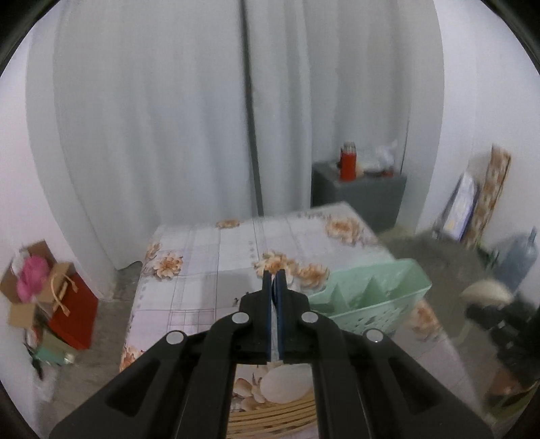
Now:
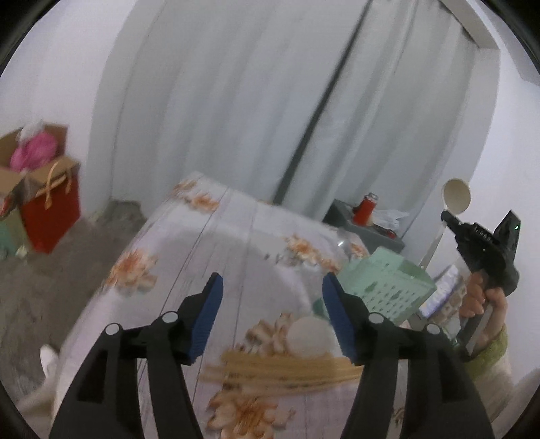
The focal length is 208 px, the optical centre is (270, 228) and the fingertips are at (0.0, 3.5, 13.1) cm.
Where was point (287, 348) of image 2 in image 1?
[266, 399]
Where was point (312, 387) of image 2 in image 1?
[297, 428]
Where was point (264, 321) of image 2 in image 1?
[241, 379]
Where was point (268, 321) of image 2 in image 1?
[244, 378]
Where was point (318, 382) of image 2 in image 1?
[302, 423]
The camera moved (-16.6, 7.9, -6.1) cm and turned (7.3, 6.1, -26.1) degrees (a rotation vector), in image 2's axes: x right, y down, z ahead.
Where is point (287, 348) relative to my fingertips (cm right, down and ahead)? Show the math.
Same point in image 1: (266, 399)
Lens distortion: too large to triangulate
Estimated depth ≈ 25.4 cm
Right of the camera ≈ 2.3 cm
Down from the camera ≈ 16.7 cm
Offset = (right, down, depth) - fingertips = (2.3, 16.7, 25.4) - (0.0, 3.5, 13.1) = (2.3, 13.2, 12.3) cm
Between the fingers? no
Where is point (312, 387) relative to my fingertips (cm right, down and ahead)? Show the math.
Same point in image 1: (297, 428)
Lens distortion: too large to triangulate
Estimated depth ≈ 21.0 cm
Right of the camera ≈ 5.6 cm
Down from the camera ≈ 20.9 cm
Offset = (right, down, depth) - fingertips = (5.6, 20.9, 21.0) - (0.0, 3.5, 13.1) = (5.6, 17.4, 7.9) cm
Between the fingers? no
